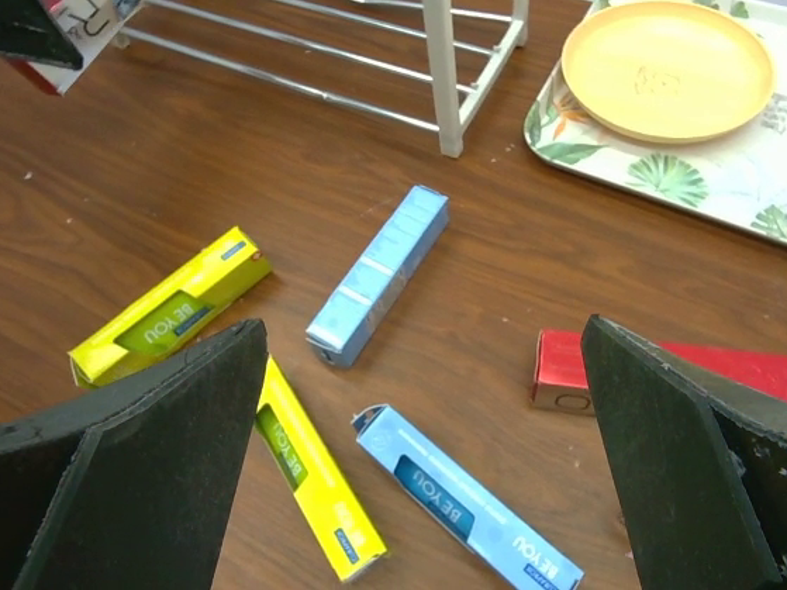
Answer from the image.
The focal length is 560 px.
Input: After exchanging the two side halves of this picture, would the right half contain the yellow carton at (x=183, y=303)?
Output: yes
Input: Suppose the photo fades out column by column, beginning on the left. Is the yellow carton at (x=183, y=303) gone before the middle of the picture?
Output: yes
